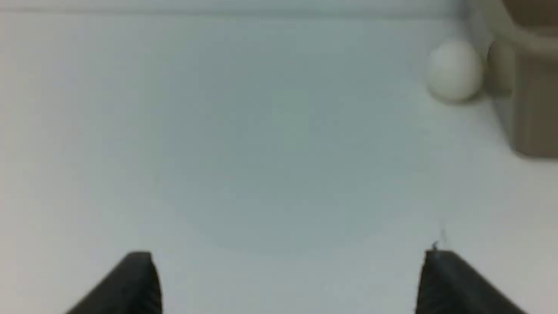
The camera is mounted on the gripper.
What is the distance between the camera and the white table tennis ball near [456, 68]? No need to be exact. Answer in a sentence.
The white table tennis ball near [456, 68] appears at a camera distance of 46 centimetres.
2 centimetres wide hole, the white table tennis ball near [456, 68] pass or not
no
